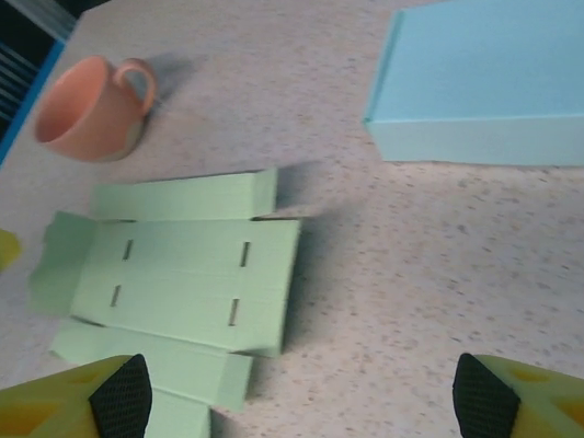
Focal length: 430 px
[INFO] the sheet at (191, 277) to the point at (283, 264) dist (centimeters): 9.5
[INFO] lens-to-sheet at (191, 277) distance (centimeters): 36.7
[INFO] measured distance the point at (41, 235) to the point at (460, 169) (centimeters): 48.7
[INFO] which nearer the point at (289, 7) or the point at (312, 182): point at (312, 182)
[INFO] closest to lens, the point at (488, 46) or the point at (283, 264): point at (488, 46)
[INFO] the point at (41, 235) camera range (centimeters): 52.4
